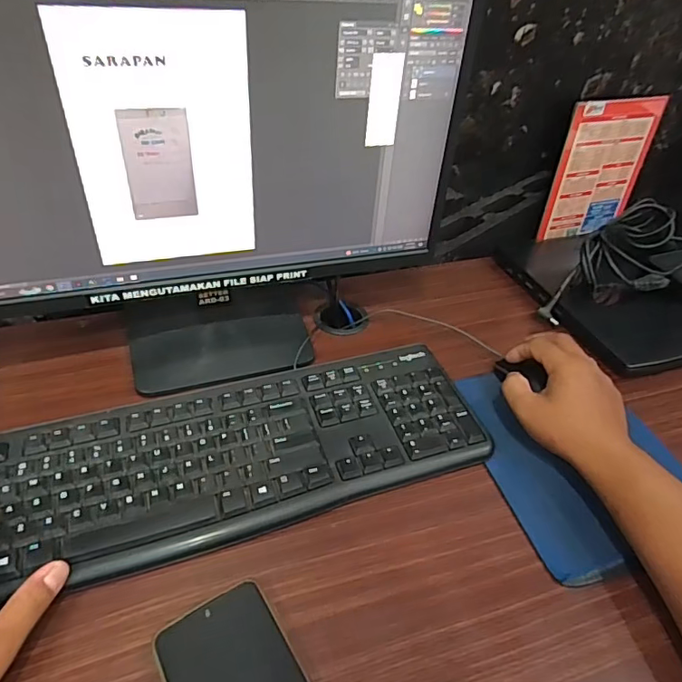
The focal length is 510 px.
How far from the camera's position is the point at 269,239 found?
1.656ft

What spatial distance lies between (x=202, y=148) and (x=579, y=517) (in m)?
0.446

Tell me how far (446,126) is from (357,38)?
124 mm

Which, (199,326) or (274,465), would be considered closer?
(274,465)

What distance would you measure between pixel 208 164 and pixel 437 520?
36.1cm

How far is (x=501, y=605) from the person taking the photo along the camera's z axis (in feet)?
1.237

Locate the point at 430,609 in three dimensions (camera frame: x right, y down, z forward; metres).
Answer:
(0.064, 0.192, 0.371)

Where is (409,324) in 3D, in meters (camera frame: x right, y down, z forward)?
(0.083, -0.021, 0.617)

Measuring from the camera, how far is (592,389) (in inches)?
17.69

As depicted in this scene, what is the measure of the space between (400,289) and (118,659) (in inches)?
19.70

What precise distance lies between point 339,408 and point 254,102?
280 millimetres

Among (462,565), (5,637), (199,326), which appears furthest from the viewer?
(199,326)

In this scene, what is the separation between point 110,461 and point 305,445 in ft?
0.533

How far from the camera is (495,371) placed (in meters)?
0.552

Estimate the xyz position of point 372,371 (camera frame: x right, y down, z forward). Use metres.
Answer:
(0.032, 0.031, 0.520)

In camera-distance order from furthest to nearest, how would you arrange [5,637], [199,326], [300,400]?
[199,326], [300,400], [5,637]

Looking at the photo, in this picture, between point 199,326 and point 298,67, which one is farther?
point 199,326

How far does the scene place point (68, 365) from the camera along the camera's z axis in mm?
531

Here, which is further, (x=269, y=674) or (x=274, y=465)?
(x=274, y=465)

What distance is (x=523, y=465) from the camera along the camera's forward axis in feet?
1.531

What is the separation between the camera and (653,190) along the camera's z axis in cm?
89.2

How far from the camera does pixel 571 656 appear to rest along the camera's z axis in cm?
35.6

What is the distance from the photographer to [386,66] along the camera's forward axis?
0.439 meters
